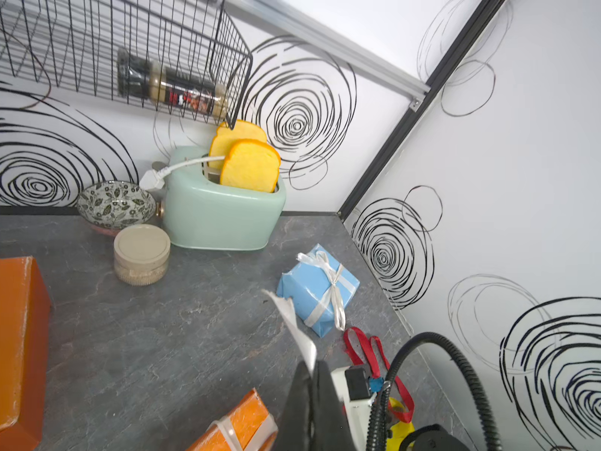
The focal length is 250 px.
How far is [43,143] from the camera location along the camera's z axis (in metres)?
0.442

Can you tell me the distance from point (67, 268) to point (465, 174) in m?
0.815

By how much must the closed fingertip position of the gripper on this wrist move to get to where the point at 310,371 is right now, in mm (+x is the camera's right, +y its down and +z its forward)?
(-1, -5, -10)

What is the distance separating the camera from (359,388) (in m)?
0.294

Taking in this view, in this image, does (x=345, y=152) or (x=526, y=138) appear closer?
(x=526, y=138)

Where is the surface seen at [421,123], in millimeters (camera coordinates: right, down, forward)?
(333, -261, 680)

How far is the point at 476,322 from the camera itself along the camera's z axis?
56.9cm

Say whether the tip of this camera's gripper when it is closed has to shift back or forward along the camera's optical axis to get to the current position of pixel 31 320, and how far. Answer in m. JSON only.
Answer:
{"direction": "forward", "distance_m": 0.199}

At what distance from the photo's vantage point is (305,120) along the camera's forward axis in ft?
1.962

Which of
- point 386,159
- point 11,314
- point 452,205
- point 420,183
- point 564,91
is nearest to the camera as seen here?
point 11,314

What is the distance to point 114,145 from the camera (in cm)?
48.6

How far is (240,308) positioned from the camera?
0.507m

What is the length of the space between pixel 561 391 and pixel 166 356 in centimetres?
71.2

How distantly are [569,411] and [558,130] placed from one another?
0.489 m

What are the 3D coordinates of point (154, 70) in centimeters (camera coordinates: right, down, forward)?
(-14.9, -14.9, 26.7)

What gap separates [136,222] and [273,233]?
303 mm

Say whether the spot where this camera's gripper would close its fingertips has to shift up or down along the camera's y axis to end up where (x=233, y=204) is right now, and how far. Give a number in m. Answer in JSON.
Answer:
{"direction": "up", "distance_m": 0.087}

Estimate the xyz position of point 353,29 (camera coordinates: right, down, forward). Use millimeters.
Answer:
(102, -349, 479)

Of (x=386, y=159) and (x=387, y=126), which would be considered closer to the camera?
(x=387, y=126)

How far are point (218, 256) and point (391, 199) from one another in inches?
20.46

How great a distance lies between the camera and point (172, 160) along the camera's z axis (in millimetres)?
465

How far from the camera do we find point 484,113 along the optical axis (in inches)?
21.84

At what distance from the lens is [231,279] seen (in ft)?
1.774

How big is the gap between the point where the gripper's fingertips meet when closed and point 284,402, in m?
0.409

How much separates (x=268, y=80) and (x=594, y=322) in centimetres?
71.9

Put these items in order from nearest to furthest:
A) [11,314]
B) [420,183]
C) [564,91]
[11,314] → [564,91] → [420,183]

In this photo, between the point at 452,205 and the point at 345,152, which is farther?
the point at 345,152
